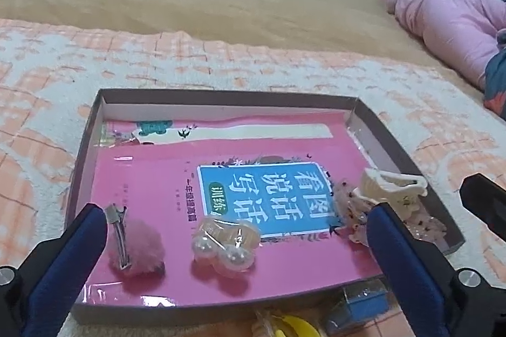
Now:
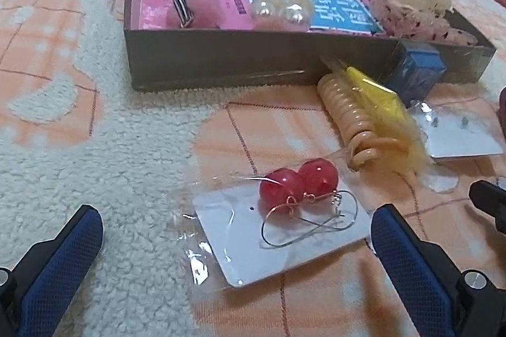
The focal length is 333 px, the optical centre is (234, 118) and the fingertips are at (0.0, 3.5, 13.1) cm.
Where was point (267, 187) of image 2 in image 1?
out of view
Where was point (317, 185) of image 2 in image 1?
out of view
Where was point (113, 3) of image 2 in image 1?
[63, 196]
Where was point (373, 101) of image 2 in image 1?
out of view
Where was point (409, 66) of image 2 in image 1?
[347, 313]
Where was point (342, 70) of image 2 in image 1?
[272, 328]
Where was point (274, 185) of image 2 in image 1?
out of view
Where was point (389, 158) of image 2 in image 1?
out of view
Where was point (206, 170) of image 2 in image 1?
out of view
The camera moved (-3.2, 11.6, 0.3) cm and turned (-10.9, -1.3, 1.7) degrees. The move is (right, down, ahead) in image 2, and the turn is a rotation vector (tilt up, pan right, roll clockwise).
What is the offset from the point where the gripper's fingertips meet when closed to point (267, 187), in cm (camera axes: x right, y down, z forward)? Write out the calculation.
Same point in image 1: out of view, so can't triangulate
Estimated depth ≈ 11.8 cm
Right of the camera = (x − centre x) × depth / focal length = (267 − 234) × 11.8 / 333 = 1.2 cm
Down from the camera = (y − centre y) × depth / focal length = (187 − 118) × 11.8 / 333 = 2.4 cm
From the fingertips = (right, down, depth) − fingertips = (1.2, 2.4, 11.8) − (0.0, 3.5, 13.1) = (1.2, -1.1, -1.3) cm
Between the fingers? maybe
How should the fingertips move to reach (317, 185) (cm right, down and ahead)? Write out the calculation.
Same point in image 1: out of view, so can't triangulate
Estimated depth ≈ 12.2 cm
Right of the camera = (x − centre x) × depth / focal length = (317 − 234) × 12.2 / 333 = 3.0 cm
Down from the camera = (y − centre y) × depth / focal length = (185 − 118) × 12.2 / 333 = 2.5 cm
From the fingertips = (right, down, depth) − fingertips = (3.0, 2.5, 12.2) − (0.0, 3.5, 13.1) = (3.0, -1.0, -0.9) cm
Between the fingers? maybe
